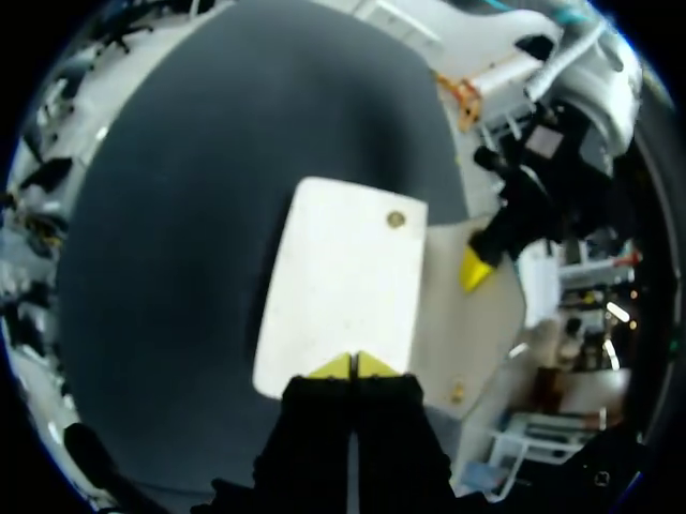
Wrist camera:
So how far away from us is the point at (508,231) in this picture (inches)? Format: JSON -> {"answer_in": 5.9}
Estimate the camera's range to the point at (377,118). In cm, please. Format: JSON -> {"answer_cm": 35.4}
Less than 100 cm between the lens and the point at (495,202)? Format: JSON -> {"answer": false}
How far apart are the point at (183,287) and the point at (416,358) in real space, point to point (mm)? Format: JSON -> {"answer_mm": 244}
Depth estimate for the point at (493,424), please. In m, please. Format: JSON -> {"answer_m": 2.100}
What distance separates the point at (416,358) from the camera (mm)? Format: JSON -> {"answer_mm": 218}
